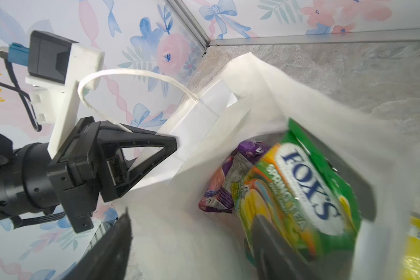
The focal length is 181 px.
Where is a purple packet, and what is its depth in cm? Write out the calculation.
Location: (226, 180)
Edge pixels: (211, 212), (254, 140)
Size in pixels = √((254 − 211)² + (212 − 140)²) = 84 px
True size ≈ 12.6 cm
Distance from the camera = focal length × true size ÷ size in pixels = 181 × 12.6 ÷ 84 = 27.1 cm
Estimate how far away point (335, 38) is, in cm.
38.9
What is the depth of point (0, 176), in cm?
15.0
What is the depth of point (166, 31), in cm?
61.5
